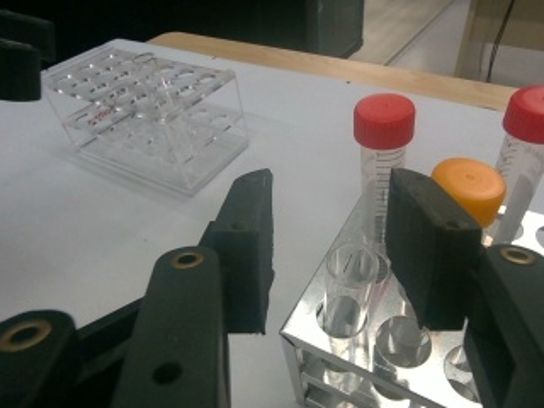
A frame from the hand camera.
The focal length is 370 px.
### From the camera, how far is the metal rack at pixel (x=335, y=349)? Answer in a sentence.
The camera is separated from the metal rack at pixel (x=335, y=349) by 12.7 cm.

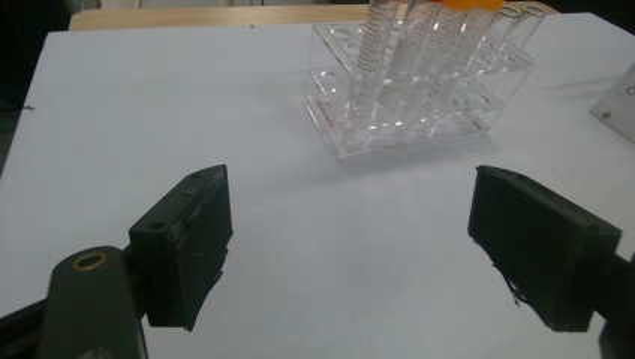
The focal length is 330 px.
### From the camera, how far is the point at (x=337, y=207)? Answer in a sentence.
The camera is separated from the point at (x=337, y=207) by 22.4 cm.

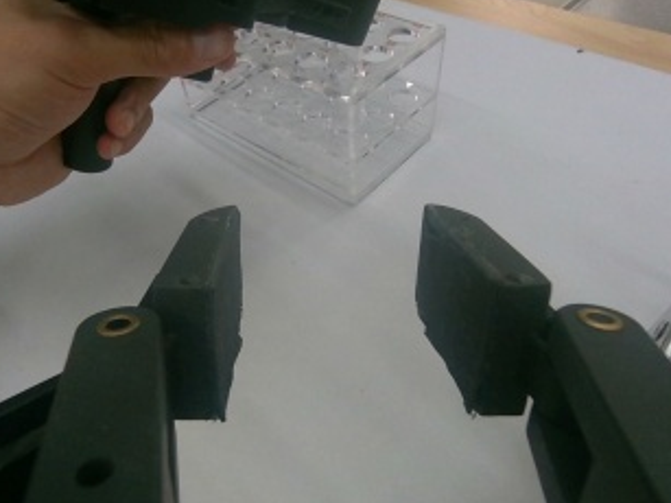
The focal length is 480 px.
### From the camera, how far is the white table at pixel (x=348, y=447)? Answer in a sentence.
The camera is separated from the white table at pixel (x=348, y=447) by 19.3 cm.

